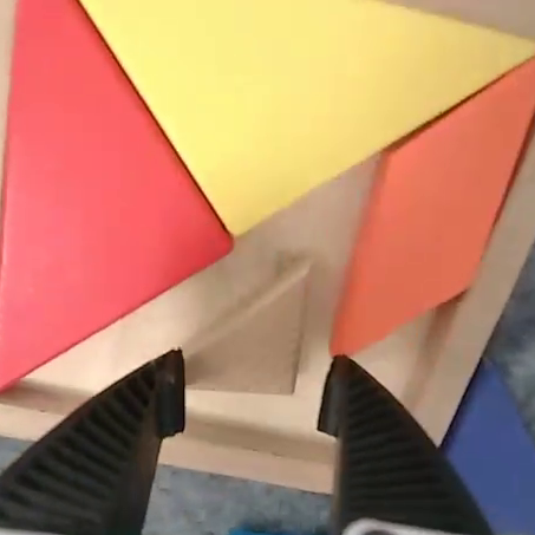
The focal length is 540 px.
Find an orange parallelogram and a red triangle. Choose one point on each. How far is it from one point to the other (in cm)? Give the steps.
Orange parallelogram: at (429, 224), depth ≈ 11.5 cm
Red triangle: at (84, 201), depth ≈ 11.2 cm
Offset in the image plane ≈ 7.3 cm
Depth offset = 11.5 − 11.2 = 0.3 cm
Distance = √(offset in the image plane² + depth offset²) = √(7.3² + 0.3²) = 7.3 cm
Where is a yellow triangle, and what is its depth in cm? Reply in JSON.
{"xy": [286, 95], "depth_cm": 10.4}
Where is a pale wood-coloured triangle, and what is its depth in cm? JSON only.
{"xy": [256, 344], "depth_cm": 12.5}
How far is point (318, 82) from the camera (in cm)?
10.3
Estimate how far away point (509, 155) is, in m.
0.109
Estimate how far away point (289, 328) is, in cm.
12.4
